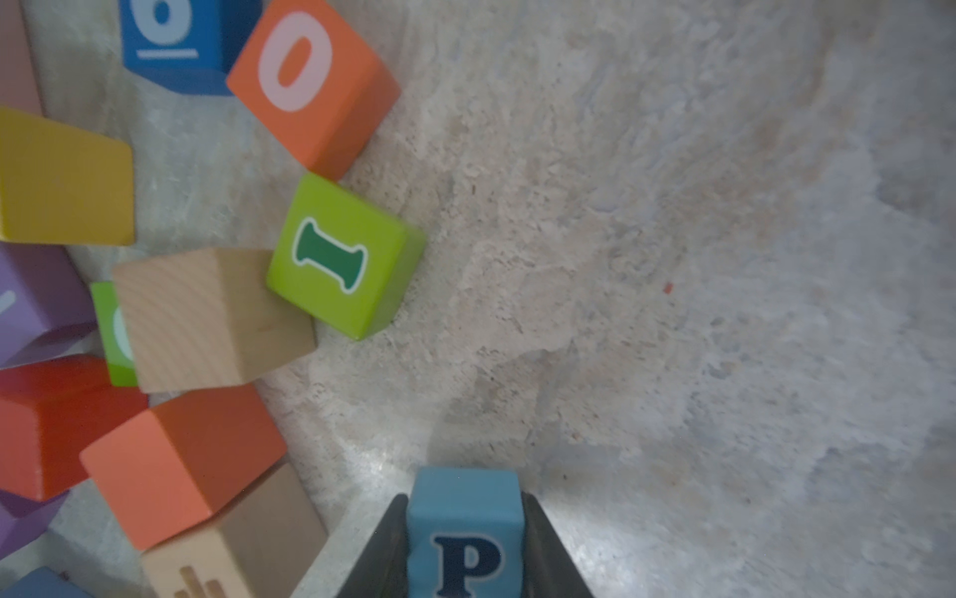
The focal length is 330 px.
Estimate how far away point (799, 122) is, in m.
0.072
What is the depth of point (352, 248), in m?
0.077
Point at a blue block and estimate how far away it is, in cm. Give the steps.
Location: (466, 514)
Edge pixels: (408, 532), (523, 532)
Apparent span = 523 - 408 = 115 px
Physical span ~ 2.6 cm
Depth = focal length * physical span / apparent span = 330 * 2.6 / 115 = 7.5 cm
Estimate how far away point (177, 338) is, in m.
0.077
